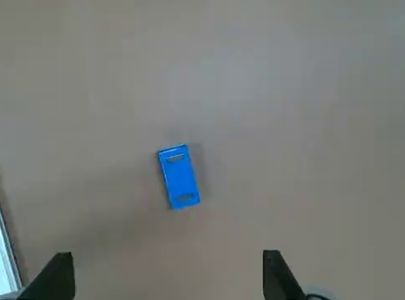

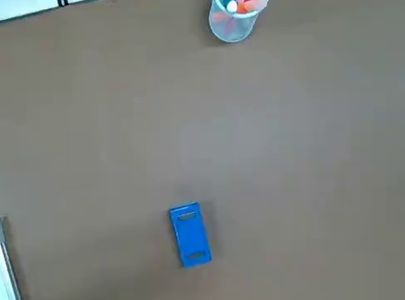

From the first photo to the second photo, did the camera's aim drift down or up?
up
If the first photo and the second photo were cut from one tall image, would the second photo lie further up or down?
up
